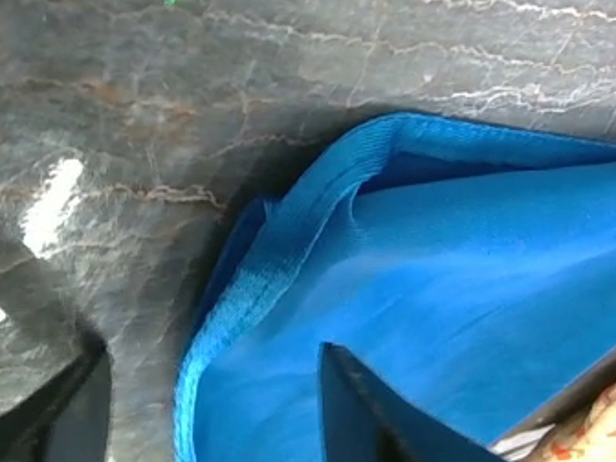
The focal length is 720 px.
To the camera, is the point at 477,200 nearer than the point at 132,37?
No

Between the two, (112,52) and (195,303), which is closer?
(112,52)

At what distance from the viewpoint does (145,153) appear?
10.4cm

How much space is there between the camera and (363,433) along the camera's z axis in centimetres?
10.5

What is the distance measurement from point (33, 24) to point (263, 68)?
3.5 cm

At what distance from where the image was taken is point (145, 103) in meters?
0.096

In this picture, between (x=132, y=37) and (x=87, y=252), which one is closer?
(x=132, y=37)

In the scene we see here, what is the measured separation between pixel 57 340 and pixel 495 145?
3.78 inches

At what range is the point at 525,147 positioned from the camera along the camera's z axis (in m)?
0.161

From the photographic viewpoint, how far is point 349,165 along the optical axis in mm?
128

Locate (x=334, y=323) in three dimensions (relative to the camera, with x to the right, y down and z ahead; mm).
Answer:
(6, 22, 170)

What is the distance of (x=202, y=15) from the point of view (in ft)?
0.294

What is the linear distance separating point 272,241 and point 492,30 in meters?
0.051

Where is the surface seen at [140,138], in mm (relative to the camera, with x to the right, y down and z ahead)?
(-24, -13, 101)

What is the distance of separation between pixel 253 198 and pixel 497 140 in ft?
0.182

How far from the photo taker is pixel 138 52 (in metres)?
0.089

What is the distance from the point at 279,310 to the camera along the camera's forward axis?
14.8 centimetres

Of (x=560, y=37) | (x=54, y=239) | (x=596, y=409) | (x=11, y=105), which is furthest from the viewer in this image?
(x=596, y=409)

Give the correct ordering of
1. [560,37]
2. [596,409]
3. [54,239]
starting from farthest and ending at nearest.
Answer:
[596,409]
[560,37]
[54,239]

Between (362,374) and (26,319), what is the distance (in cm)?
6.0

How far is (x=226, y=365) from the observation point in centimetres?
15.8

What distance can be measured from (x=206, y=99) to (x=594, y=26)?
80 mm

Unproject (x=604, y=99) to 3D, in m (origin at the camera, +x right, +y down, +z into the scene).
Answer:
(0.065, -0.029, 0.169)
